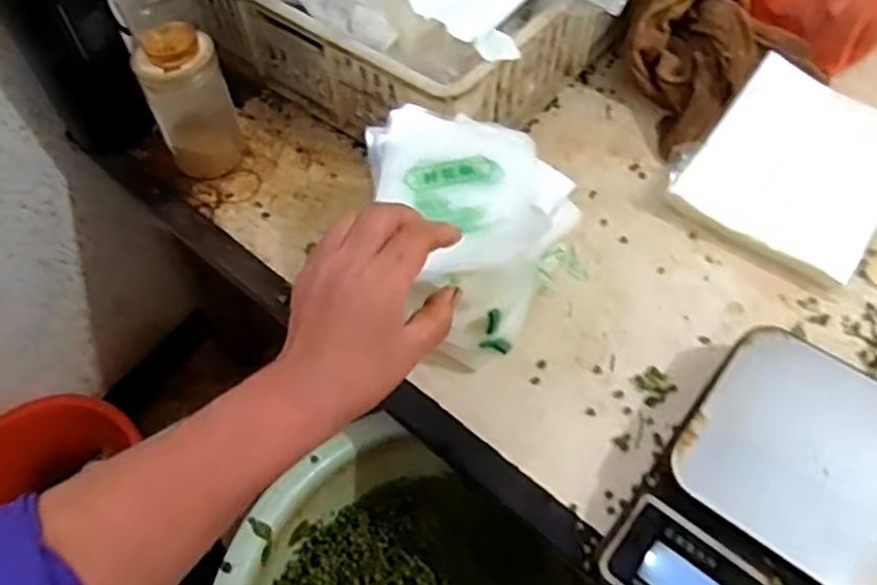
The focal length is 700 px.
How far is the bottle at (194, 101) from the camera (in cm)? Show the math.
Opposite edges: (160, 28), (223, 177)
Real span ≈ 14.7 cm
Apparent span = √((223 − 160)² + (177 − 28)²) = 162 px
Depth = focal length × real span ÷ apparent span = 700 × 14.7 ÷ 162 = 63.5 cm
